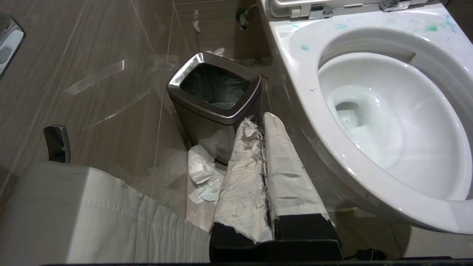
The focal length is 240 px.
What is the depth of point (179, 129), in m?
0.810
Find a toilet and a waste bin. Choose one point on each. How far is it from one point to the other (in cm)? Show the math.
Toilet: at (370, 86), depth ≈ 61.2 cm
Waste bin: at (214, 87), depth ≈ 76.2 cm
Offset across the image ≈ 41.5 cm
Depth offset = 76.2 - 61.2 = 15.0 cm
Distance = √(offset across the image² + depth offset²) = √(41.5² + 15.0²) = 44.1 cm
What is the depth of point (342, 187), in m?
0.412
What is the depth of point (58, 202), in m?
0.149
